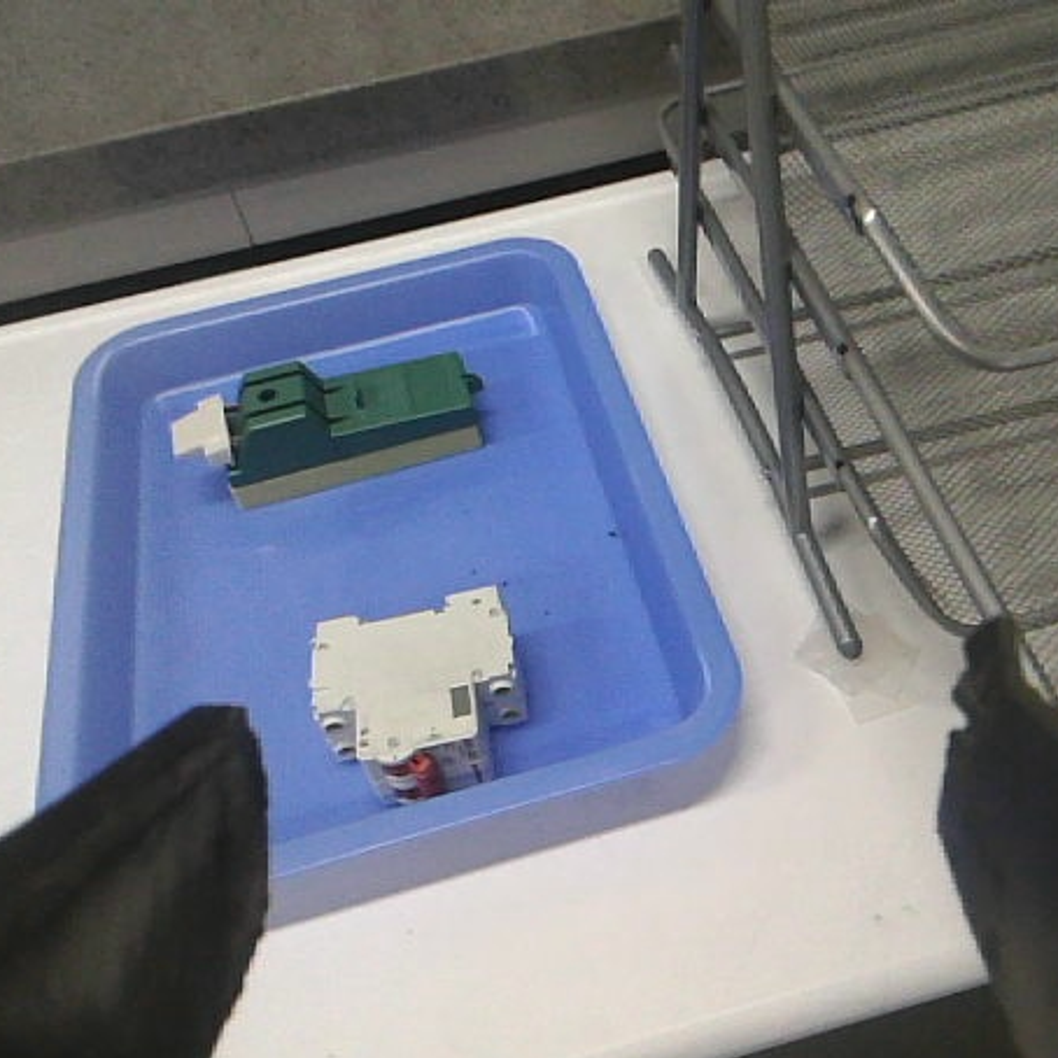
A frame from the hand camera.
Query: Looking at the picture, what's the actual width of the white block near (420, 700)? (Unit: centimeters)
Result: 7.5
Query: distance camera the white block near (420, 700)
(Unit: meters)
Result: 0.416
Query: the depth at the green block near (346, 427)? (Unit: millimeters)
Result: 525
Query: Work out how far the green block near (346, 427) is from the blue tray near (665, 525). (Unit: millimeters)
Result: 160
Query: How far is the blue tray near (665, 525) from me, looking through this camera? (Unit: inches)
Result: 18.5
